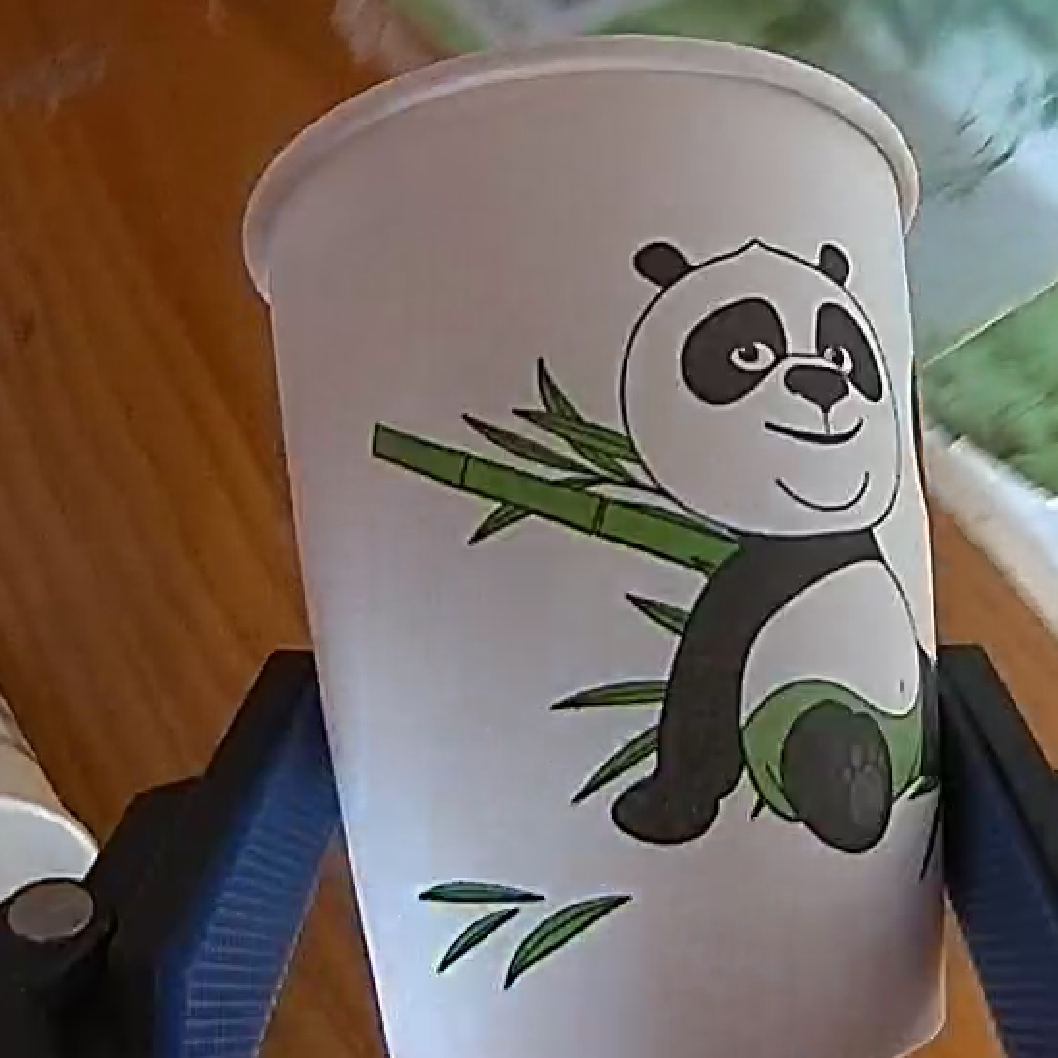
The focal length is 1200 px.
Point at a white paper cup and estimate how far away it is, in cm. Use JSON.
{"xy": [587, 302], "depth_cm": 9.1}
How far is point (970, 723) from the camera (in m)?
0.10
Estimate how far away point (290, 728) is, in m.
0.10
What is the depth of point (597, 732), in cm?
8.4
